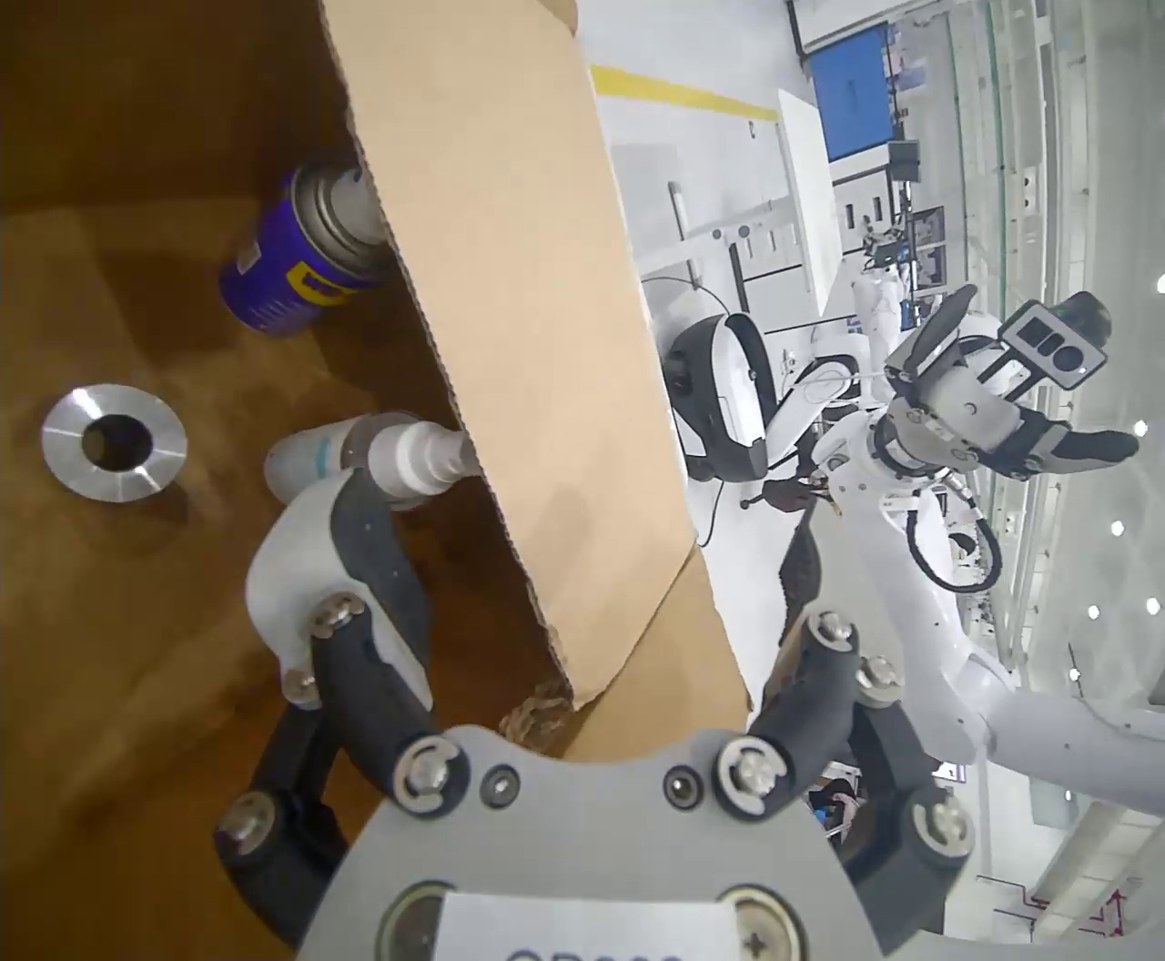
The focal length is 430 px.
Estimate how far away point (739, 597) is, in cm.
257.4
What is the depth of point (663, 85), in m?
2.04
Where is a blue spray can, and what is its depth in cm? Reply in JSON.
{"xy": [317, 248], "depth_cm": 14.5}
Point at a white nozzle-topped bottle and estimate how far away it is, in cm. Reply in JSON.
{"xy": [414, 459], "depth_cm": 14.4}
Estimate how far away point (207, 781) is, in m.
0.15
